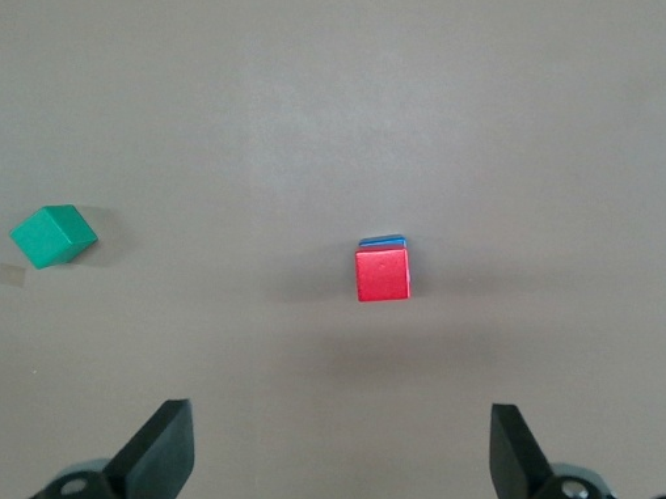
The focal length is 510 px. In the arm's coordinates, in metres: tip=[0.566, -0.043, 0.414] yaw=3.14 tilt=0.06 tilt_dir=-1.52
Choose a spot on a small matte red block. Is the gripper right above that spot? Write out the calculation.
Small matte red block: at (383, 279)
Going straight down, the gripper lands at: (366, 275)
Error right in the picture ≈ 0.016 m
Error up in the picture ≈ -0.004 m
Picture right, in the arm's axes = (cos(yaw), sin(yaw)) = (cos(3.14), sin(3.14)) = (-1.000, 0.002)
Picture up, in the arm's axes = (-sin(yaw), cos(yaw)) = (-0.002, -1.000)
Move = error right × picture right + error up × picture up = 0.016 × (-1.000, 0.002) + (-0.004) × (-0.002, -1.000) = (-0.016, 0.004) m
Goal = tip + move = (0.566, -0.043) + (-0.016, 0.004) = (0.550, -0.039) m
Distance to move = √((-0.016)² + 0.004²) = 0.016 m
Lined up (within 0.02 m)? 0.016 < 0.02, so yes
